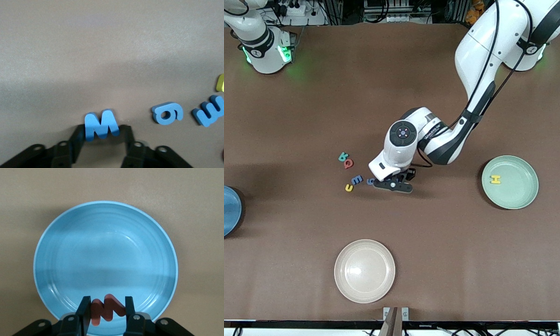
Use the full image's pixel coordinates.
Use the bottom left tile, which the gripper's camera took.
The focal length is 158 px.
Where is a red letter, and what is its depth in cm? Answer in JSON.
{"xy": [107, 309], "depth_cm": 15.0}
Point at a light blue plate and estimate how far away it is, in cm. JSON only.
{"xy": [105, 250], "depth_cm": 23.2}
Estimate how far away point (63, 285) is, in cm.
24.1
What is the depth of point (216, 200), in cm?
21.7
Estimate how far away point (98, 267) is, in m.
0.237
